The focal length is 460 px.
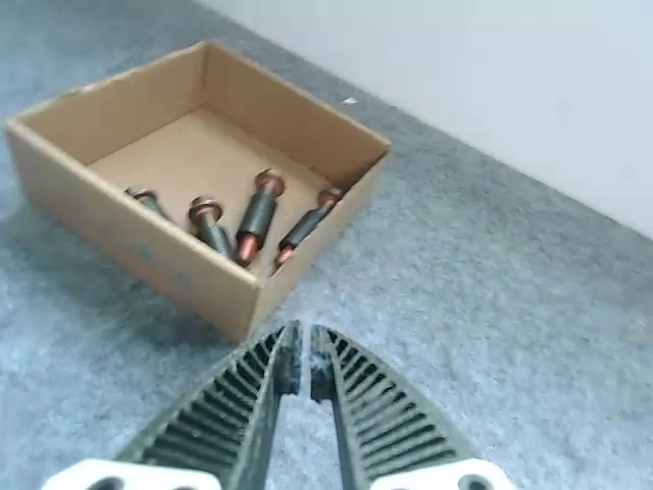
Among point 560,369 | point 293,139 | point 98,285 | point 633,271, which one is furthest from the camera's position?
point 633,271

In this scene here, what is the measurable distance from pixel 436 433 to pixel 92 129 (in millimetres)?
266

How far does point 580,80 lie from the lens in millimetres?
371

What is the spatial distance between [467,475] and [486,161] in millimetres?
385

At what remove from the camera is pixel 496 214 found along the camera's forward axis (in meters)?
0.37

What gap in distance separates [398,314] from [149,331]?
0.14m

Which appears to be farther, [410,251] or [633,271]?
[633,271]

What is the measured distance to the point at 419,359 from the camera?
258 millimetres

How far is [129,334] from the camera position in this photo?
0.22m

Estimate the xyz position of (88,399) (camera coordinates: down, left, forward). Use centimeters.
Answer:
(6.6, 10.7, 19.8)

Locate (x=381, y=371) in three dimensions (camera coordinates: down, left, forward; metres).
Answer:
(0.028, -0.010, 0.103)

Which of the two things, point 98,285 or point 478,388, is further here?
point 478,388

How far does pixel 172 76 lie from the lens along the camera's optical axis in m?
0.30

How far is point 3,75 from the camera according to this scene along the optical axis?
12.51 inches

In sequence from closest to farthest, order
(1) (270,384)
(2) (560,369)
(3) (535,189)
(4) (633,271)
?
(1) (270,384) → (2) (560,369) → (4) (633,271) → (3) (535,189)

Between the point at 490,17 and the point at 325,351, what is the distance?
1.171 ft

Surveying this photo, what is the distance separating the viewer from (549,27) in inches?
14.14

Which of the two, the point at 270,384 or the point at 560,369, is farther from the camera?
the point at 560,369

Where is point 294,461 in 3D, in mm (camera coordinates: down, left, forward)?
(95, 19, 203)

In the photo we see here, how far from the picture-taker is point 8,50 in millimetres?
337

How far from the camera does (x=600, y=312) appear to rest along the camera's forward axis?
12.87 inches

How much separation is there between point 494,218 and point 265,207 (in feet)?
0.62

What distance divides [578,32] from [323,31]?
217 millimetres
